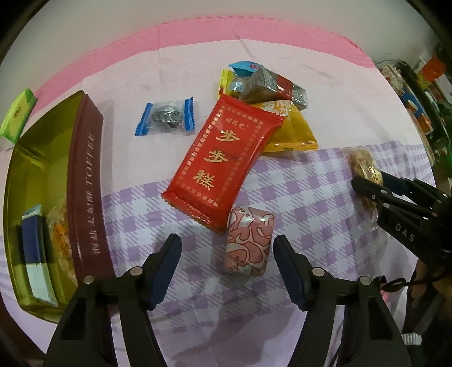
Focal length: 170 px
Is the red packet at pixel <223, 164> more than 0.1 m wide, edge to edge? Answer: no
how far away is the yellow packet at pixel <291, 133> from the camera in this shot
A rough figure will do. Answer: roughly 0.14 m
Work out whether the blue-ended candy or the pink patterned snack is the more distant one. Answer: the blue-ended candy
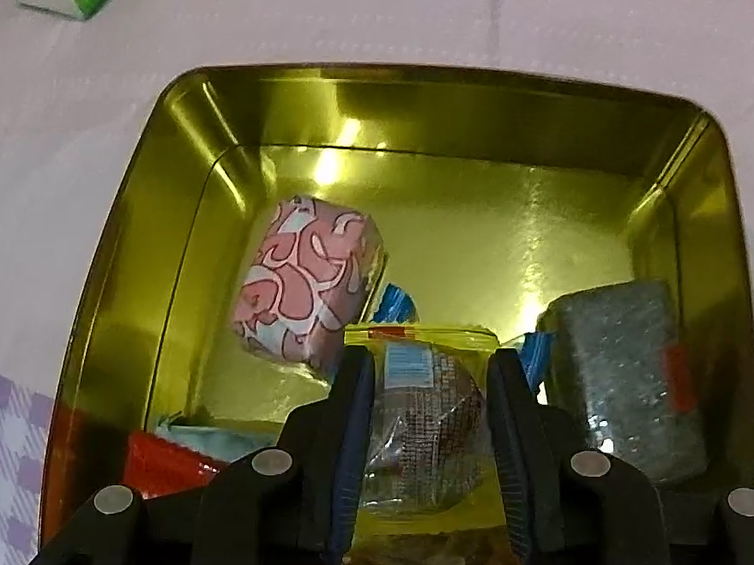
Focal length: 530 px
Is the pink patterned packet at pixel <305, 279> more than 0.072 m wide, edge to edge? Answer: no
how far away is the grey packet at pixel <627, 381> from the camera in this shot
A rough figure will do. Answer: roughly 0.13 m
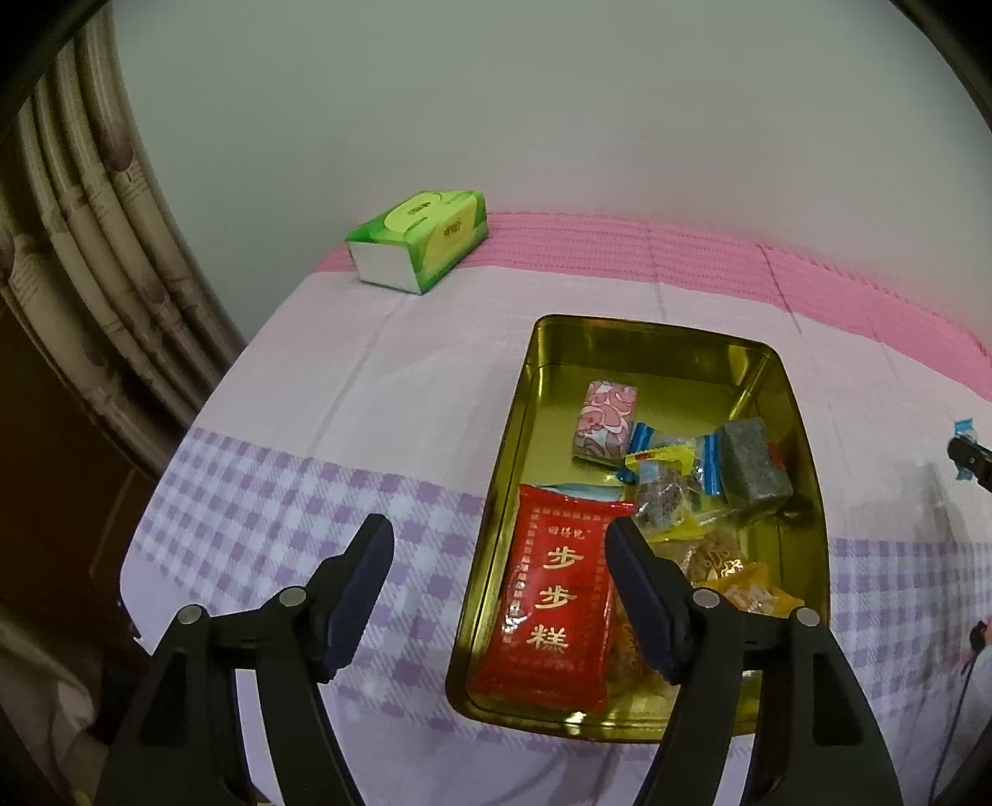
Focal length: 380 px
how far away is the gold tin from the camera in this shot
A rough figure will do. Answer: roughly 0.27 m
